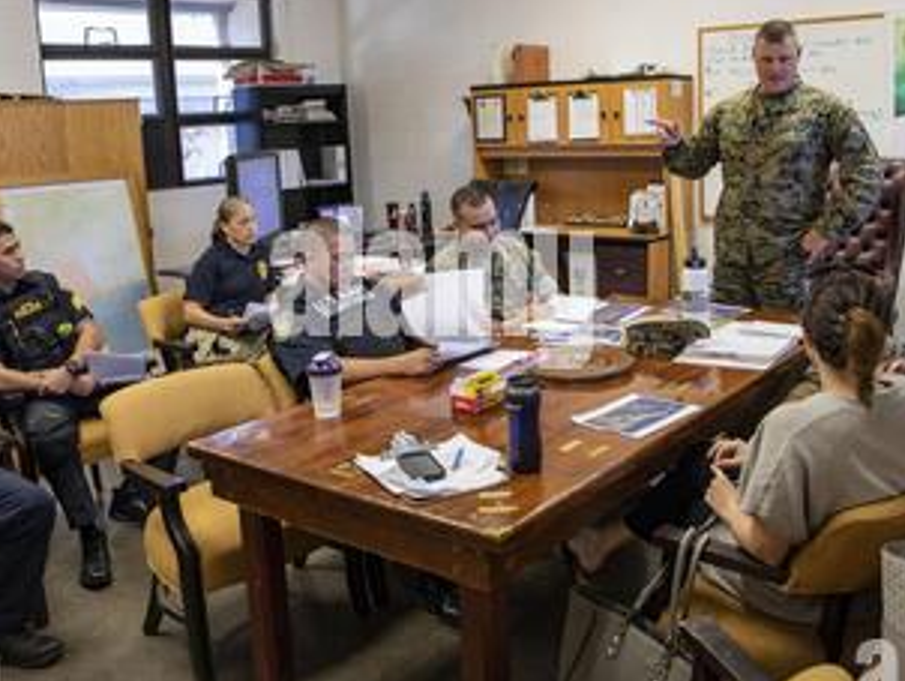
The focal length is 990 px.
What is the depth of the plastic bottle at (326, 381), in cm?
248.8
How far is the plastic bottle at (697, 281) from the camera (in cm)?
359.4
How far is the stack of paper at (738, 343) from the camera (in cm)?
295.1
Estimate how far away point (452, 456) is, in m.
2.056
